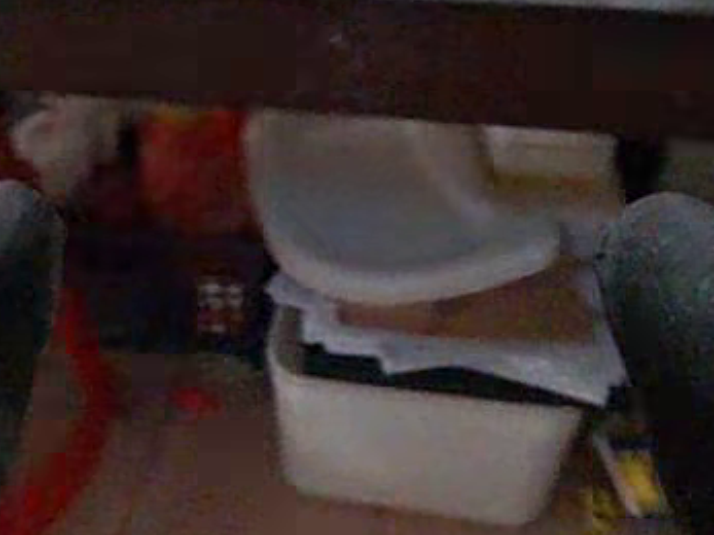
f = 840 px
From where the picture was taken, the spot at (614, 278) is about 10.1 cm away.
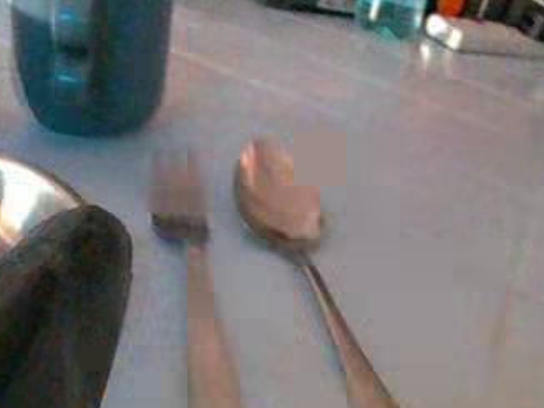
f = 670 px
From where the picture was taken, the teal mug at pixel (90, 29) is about 30.9 cm away.
